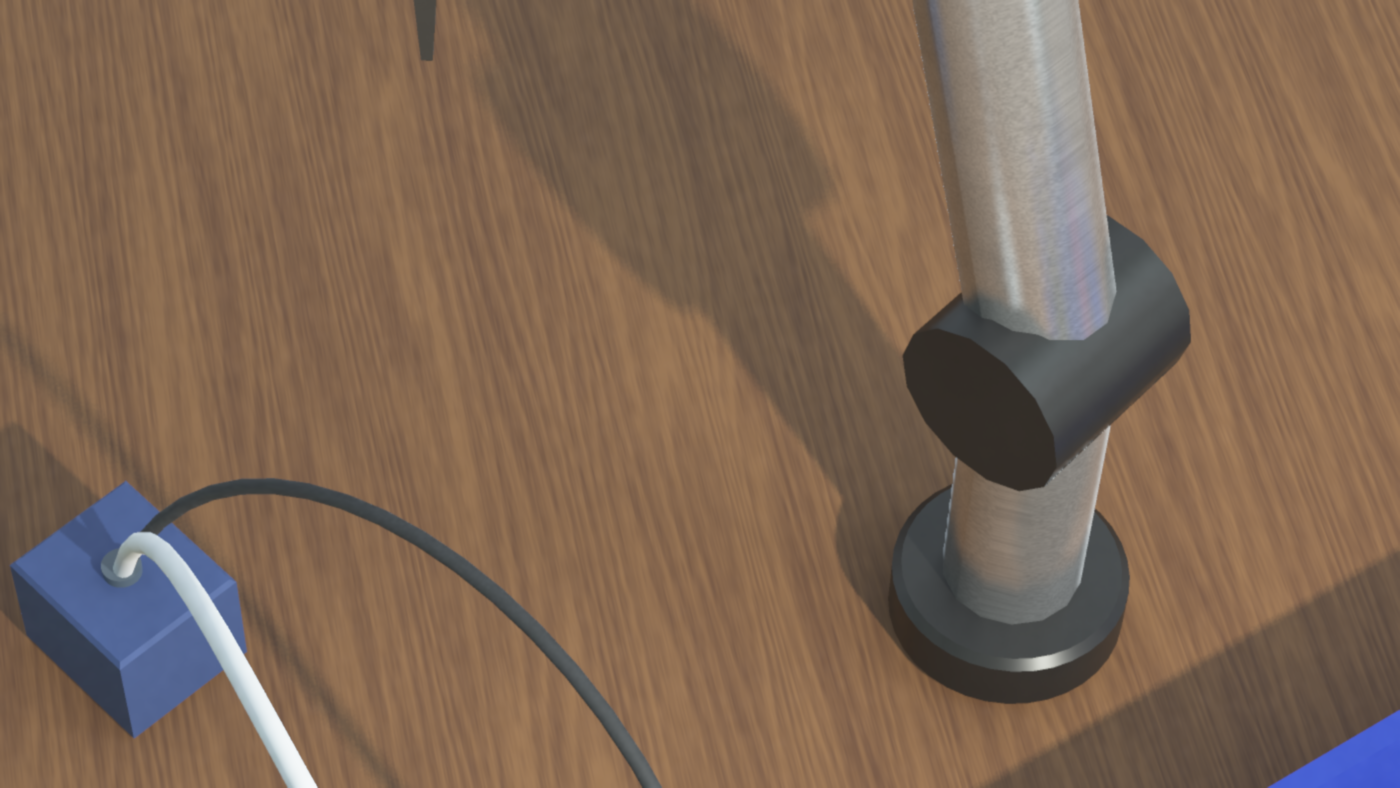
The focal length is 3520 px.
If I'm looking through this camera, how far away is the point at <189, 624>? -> roughly 1.53 metres
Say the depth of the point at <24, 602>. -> roughly 1.56 metres
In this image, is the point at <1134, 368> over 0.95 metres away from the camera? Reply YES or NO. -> YES
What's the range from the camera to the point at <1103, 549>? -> roughly 1.59 metres
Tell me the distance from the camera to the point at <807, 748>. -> roughly 1.56 metres
